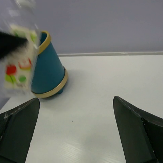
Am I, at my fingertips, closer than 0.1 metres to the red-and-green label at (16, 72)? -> No
